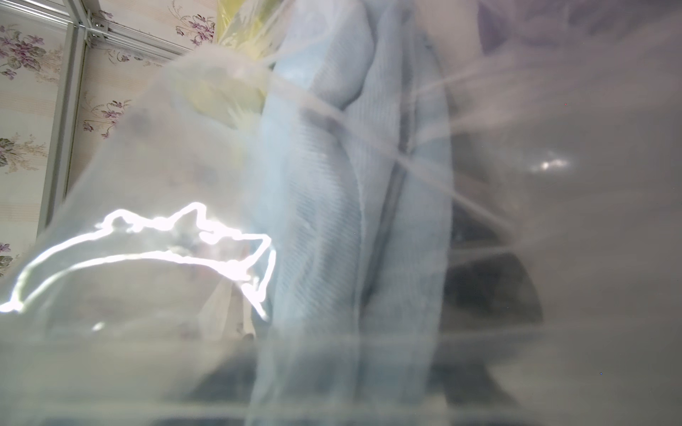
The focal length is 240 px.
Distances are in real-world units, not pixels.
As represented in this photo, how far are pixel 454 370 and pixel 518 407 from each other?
1.7 centimetres

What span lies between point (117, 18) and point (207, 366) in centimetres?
90.0

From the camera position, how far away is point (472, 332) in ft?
0.24

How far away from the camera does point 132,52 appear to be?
64.8cm

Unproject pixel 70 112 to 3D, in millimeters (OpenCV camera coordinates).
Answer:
(-628, -213, 549)

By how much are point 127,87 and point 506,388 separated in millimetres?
914

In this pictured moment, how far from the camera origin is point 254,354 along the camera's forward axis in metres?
0.06

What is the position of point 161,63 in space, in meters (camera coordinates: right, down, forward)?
(-0.524, -0.397, 0.686)

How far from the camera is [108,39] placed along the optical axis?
614 millimetres

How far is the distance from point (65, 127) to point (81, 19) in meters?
0.25

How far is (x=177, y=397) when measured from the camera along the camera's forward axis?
6.5 centimetres

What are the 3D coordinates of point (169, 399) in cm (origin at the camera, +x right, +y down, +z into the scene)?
(-4.7, 4.7, 6.4)

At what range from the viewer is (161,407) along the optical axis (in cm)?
6.4

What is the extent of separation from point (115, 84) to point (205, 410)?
86.1 cm

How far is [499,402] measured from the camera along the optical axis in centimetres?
6.5

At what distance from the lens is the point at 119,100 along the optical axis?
0.62 meters

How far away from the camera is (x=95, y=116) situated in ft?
1.95
